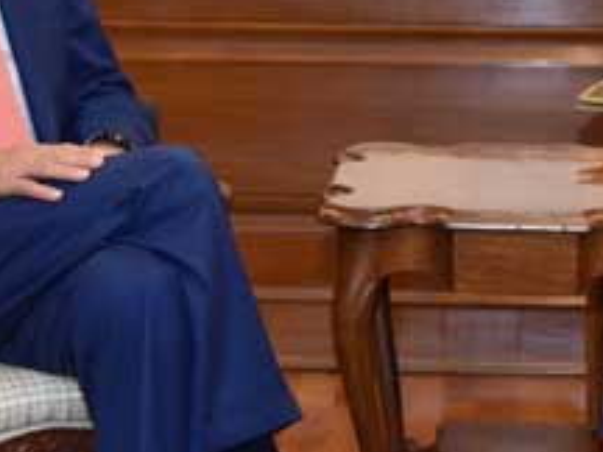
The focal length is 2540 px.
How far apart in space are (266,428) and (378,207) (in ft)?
1.35

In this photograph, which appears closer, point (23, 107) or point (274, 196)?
point (23, 107)

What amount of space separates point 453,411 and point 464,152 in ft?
3.85

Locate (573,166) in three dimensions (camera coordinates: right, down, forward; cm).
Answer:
(42, -9, 394)

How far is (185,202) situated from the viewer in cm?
342

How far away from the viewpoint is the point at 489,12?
5.29 m

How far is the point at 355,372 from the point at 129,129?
1.62ft

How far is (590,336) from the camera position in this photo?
452 centimetres

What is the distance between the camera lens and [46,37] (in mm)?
3786

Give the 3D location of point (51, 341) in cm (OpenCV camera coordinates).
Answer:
(-33, 15, 344)

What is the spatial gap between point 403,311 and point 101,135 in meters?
1.73

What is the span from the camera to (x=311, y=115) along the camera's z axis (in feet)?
17.6

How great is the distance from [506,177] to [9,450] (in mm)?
882

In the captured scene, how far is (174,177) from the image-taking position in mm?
3434

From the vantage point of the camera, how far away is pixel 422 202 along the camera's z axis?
3.68 m

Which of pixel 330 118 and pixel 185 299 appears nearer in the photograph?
pixel 185 299

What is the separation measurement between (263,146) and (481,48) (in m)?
0.50

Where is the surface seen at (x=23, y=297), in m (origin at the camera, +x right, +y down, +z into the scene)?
(-0.37, 0.09, 3.45)

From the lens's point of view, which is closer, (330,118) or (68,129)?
(68,129)

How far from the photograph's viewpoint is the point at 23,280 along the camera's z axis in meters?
3.44

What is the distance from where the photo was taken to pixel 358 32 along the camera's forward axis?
5.32m
